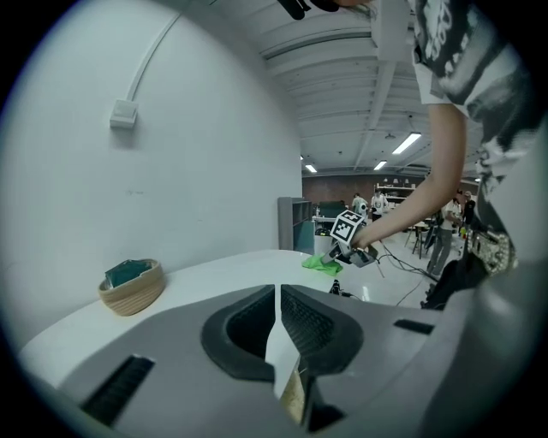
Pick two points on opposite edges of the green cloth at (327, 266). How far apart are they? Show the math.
Physical size ≈ 12.9 cm
Opposite edges: (306, 259), (340, 270)
Size in pixels = √((340 - 306)² + (270 - 259)²) = 36 px
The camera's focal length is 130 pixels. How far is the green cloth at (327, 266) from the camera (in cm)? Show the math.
Distance from the camera = focal length · physical size / size in pixels = 130 · 12.9 / 36 = 46.6 cm
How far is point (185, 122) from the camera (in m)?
0.42
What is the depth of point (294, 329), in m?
0.08
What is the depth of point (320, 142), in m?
3.08
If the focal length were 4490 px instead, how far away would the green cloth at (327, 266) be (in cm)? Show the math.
Distance from the camera = focal length · physical size / size in pixels = 4490 · 12.9 / 36 = 1608.9 cm
